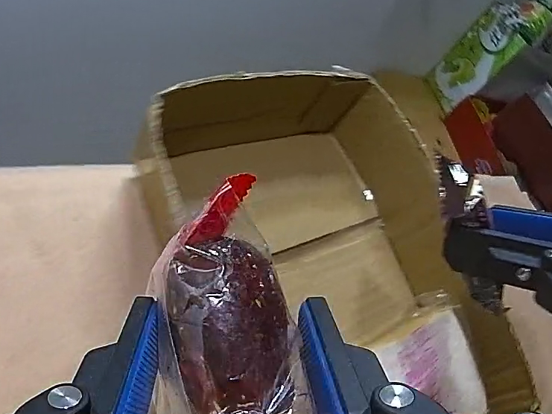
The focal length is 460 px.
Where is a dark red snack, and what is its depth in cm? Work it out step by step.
Location: (229, 313)
Edge pixels: (172, 345), (288, 315)
Span in the image = √((288 − 172)² + (345 − 315)²) = 120 px
Real span ≈ 3.0 cm
Depth = focal length × real span / span in the image = 460 × 3.0 / 120 = 11.5 cm
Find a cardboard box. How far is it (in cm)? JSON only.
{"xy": [340, 202], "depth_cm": 30.8}
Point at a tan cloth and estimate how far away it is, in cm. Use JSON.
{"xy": [5, 273], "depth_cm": 21.5}
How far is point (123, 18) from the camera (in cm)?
63.2
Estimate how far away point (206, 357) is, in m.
0.11
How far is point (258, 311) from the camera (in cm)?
11.1
